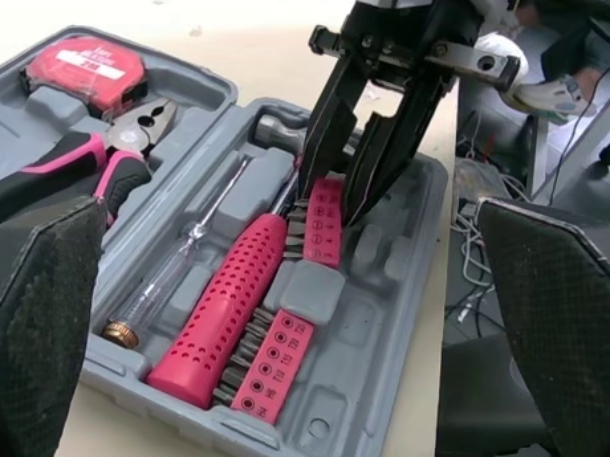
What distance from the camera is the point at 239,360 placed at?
195 mm

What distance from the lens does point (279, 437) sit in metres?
0.17

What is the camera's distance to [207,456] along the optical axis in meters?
0.18

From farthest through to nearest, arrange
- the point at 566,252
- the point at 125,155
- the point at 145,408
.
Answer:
1. the point at 125,155
2. the point at 145,408
3. the point at 566,252

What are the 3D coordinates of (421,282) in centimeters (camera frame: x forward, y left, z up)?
(24.3, -5.3, -2.5)

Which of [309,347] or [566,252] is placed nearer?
[566,252]

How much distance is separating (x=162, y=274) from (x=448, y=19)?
15.5 centimetres

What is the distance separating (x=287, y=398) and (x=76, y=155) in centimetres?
14.8

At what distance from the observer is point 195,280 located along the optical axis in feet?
0.72

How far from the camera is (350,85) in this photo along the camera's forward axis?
0.840 ft

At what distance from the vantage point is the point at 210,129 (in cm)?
28.3

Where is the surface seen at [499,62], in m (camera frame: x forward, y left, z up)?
(0.204, -0.073, 0.062)

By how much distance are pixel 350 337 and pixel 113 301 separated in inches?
3.83

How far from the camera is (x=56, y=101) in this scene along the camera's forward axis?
0.897 feet

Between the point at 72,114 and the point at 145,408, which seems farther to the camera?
the point at 72,114

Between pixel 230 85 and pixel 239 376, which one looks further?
pixel 230 85

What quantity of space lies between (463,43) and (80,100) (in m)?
0.20

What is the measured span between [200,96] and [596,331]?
11.11 inches

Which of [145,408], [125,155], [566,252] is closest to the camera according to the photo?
[566,252]

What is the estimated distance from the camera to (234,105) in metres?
0.30

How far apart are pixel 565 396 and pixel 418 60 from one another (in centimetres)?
17.7

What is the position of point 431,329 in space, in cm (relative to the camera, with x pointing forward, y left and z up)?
(23.8, -5.7, -4.6)

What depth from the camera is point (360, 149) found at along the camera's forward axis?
0.25 meters
